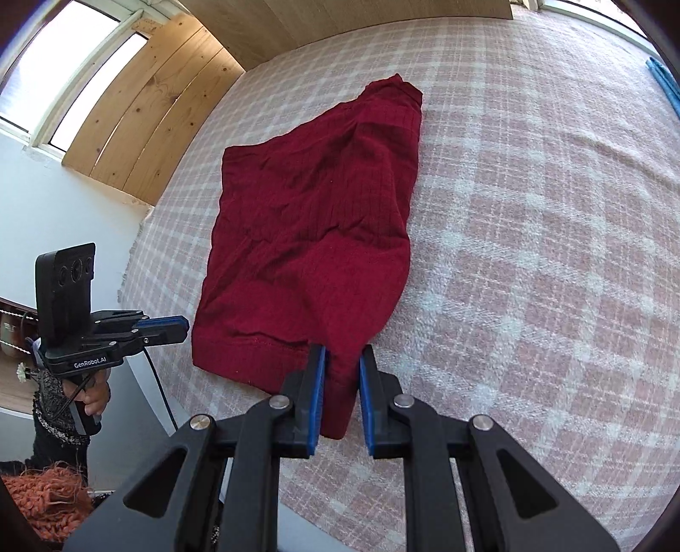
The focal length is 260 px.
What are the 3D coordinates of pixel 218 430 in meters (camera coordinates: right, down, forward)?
(-0.038, 0.046, 0.067)

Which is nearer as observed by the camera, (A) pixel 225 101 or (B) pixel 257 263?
(B) pixel 257 263

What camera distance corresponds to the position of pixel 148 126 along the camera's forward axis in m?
0.352

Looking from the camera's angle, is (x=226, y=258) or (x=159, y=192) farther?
(x=159, y=192)

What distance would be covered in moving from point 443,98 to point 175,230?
0.381 m

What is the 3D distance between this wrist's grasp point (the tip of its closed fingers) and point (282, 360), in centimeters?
5.0

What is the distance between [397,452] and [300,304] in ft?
0.382

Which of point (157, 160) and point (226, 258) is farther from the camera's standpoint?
point (157, 160)

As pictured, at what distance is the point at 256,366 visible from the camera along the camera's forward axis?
170 mm

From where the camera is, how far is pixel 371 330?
0.134 m

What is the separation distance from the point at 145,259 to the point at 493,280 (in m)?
0.511

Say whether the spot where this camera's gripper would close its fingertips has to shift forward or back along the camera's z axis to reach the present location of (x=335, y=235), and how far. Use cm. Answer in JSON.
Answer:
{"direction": "forward", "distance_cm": 3.4}

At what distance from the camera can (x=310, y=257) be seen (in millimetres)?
166

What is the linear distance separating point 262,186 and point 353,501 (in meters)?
0.265

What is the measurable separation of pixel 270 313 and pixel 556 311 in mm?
181

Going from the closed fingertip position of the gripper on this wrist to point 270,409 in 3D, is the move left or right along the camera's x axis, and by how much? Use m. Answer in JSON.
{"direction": "left", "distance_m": 0.023}

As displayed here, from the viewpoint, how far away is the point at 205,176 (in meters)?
0.327

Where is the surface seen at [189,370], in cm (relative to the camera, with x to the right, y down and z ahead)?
(-16.4, 9.4, 24.0)

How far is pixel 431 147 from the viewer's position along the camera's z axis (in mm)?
166

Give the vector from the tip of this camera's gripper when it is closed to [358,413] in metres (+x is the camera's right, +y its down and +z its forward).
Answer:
(0.010, 0.043, 0.019)

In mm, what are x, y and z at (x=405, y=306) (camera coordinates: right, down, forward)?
(38, 13, 151)

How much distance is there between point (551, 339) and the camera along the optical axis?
105 millimetres

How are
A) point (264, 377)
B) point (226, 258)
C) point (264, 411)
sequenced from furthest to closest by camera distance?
point (226, 258) > point (264, 377) > point (264, 411)

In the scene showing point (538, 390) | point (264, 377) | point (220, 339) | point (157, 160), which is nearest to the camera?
point (538, 390)

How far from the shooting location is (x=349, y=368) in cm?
11.6

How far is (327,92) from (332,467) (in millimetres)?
358

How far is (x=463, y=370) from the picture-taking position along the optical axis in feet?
0.413
